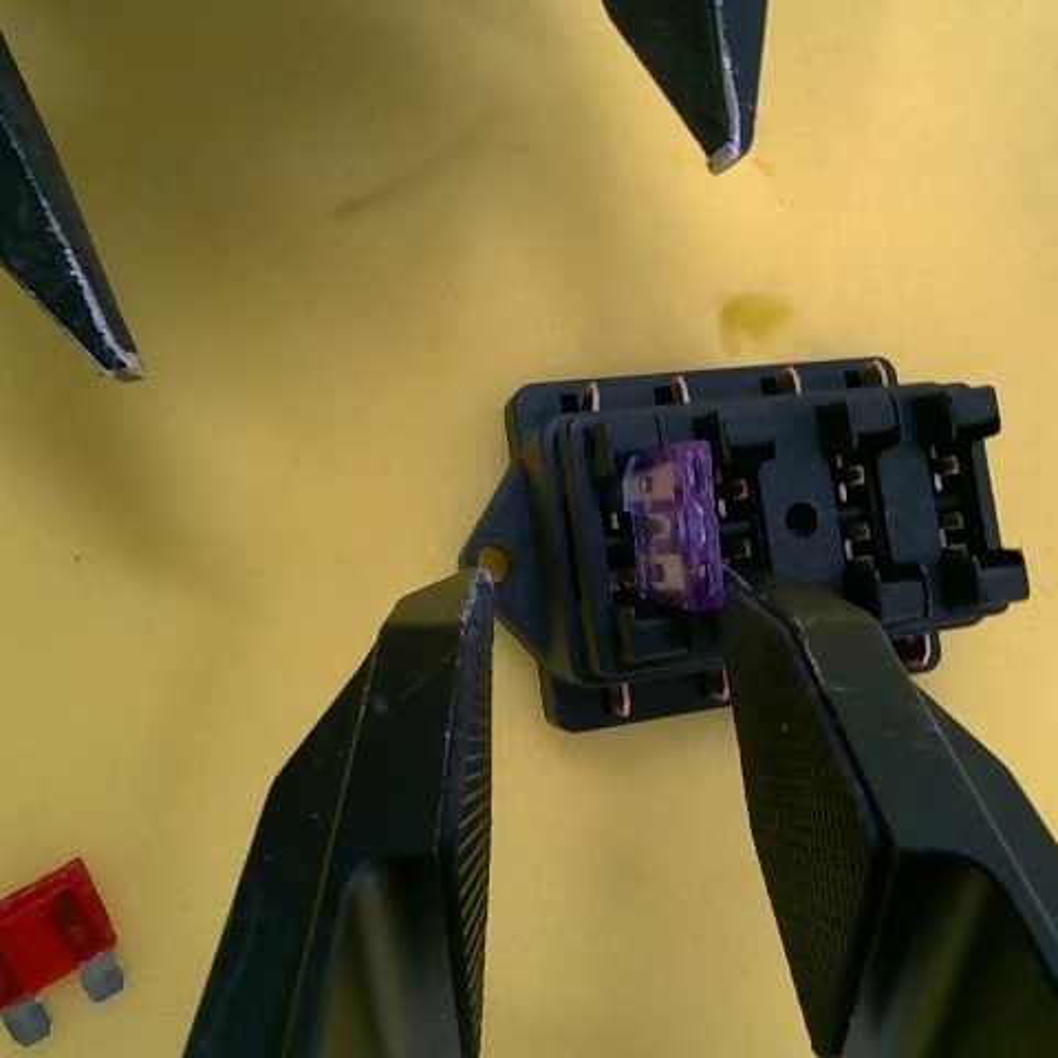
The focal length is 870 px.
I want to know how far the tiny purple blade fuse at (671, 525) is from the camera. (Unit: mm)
The tiny purple blade fuse at (671, 525) sits about 115 millimeters away.
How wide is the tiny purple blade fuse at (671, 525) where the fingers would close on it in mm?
roughly 12 millimeters
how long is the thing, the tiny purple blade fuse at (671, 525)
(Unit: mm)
It measures roughly 22 millimeters.
